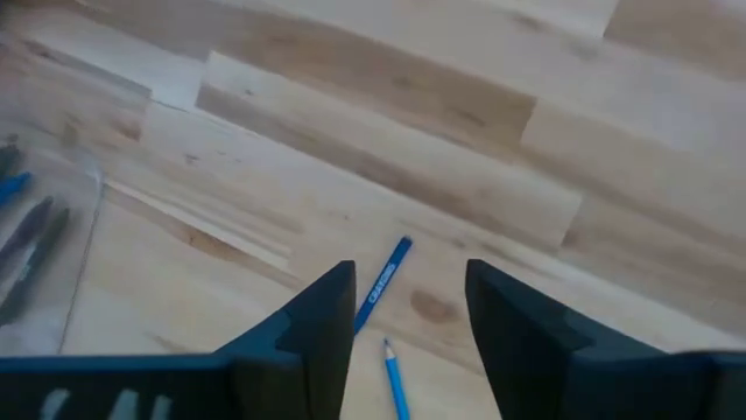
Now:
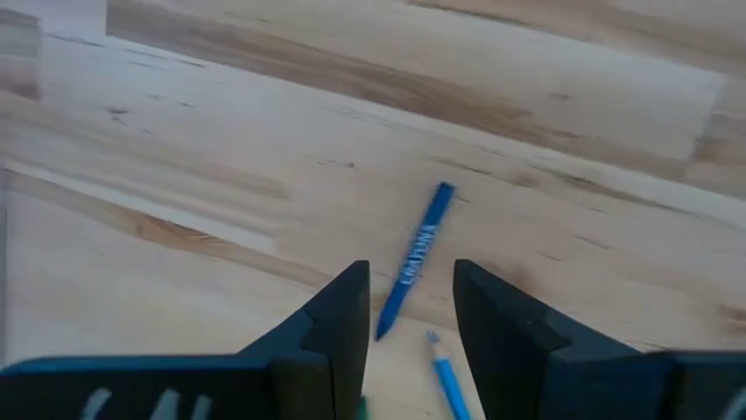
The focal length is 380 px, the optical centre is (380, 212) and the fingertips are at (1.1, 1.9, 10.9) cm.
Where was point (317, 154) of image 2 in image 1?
[325, 206]
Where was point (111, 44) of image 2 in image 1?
[197, 114]
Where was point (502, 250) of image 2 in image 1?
[439, 288]
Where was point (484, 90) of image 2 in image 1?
[439, 182]
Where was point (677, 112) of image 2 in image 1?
[555, 213]
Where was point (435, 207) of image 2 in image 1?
[398, 252]
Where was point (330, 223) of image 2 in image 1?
[327, 254]
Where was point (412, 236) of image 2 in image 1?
[379, 270]
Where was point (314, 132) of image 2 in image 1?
[325, 191]
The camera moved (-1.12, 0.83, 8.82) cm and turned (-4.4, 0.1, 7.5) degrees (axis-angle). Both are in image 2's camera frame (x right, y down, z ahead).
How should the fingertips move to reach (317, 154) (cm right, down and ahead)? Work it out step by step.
In image 1: (325, 206)
Lens distortion: small
With the camera's turn undone = (325, 206) rotated by (4.4, -0.1, -7.5) degrees = (322, 184)
Parallax in y = 184 − 154 = 30 px
Pixels from centre = 184 − 212 = -28 px
Depth = (focal length × move down − pixels from centre × move ahead) ÷ parallax = (380 × 0.83 − (-28) × 8.82) ÷ 30 = (315.4 − (-246.96)) ÷ 30 = 562.36 ÷ 30 = 18.7 cm
Right of the camera = (x − centre x) × depth ÷ focal length = (317 − 380) × 18.7 ÷ 380 = -3.1 cm
Down from the camera = (y − centre y) × depth ÷ focal length = (154 − 212) × 18.7 ÷ 380 = -2.9 cm
From the fingertips = (right, down, depth) − fingertips = (-3.1, -2.9, 18.7) − (1.1, 1.9, 10.9) = (-4.2, -4.8, 7.8) cm
Would closing now pinch that exact spot? no
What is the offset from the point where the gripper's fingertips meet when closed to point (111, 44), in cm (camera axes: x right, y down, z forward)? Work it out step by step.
In image 1: (197, 114)
Lens distortion: small
With the camera's turn undone = (197, 114) rotated by (4.4, -0.1, -7.5) degrees = (179, 108)
Parallax in x = 179 − 111 = 68 px
Pixels from centre = 179 − 380 = -201 px
Depth = (focal length × move right − pixels from centre × move ahead) ÷ parallax = (380 × (-1.12) − (-201) × 8.82) ÷ 68 = (-425.6 − (-1772.82)) ÷ 68 = 1347.22 ÷ 68 = 19.8 cm
Right of the camera ≈ -14.3 cm
Down from the camera ≈ -8.8 cm
From the fingertips = (right, down, depth) − fingertips = (-14.3, -8.8, 19.8) − (1.1, 1.9, 10.9) = (-15.4, -10.7, 8.9) cm
Would closing now pinch that exact spot? no
